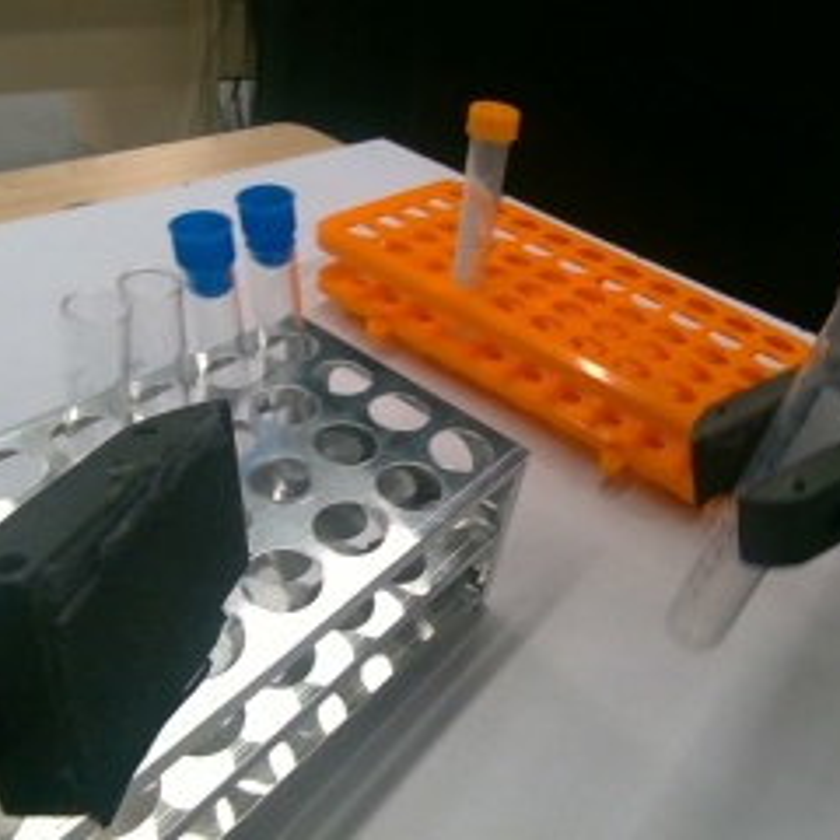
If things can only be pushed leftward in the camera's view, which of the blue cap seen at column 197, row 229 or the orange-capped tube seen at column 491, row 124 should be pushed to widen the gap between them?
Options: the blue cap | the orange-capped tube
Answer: the blue cap
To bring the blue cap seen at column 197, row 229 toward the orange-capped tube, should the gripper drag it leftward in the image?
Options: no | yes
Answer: no
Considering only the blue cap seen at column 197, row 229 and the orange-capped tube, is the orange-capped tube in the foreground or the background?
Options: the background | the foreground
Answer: the background
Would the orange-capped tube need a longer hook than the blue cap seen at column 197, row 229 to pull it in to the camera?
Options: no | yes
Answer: yes
